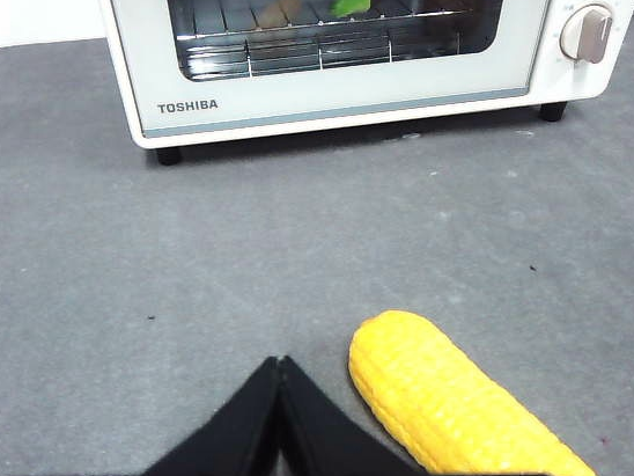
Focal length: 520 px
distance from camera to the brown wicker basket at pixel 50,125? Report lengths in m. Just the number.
not in this picture
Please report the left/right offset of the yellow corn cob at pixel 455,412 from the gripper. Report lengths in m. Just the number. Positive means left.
-0.062
